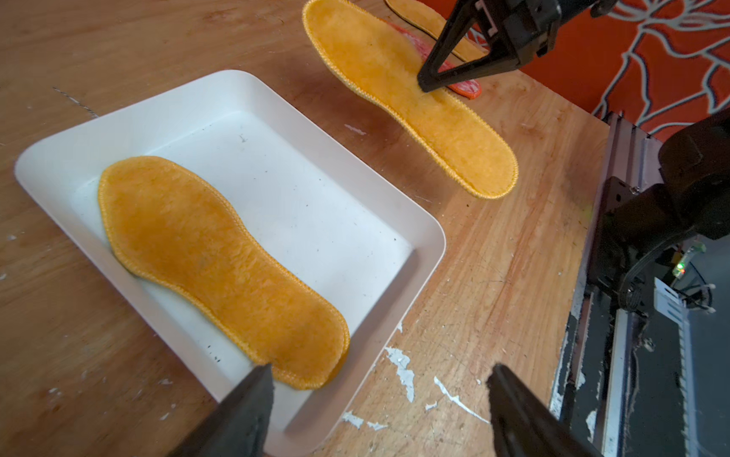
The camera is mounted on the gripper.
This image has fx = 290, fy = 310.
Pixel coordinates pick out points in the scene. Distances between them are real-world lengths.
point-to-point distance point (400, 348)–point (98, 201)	10.3 inches
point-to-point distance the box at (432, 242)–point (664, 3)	21.7 inches
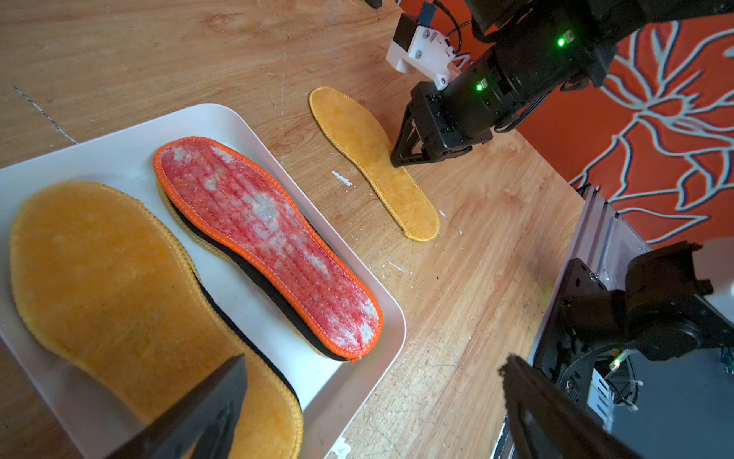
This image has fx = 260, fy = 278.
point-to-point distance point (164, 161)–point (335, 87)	9.0 inches
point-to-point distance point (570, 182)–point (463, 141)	16.9 inches
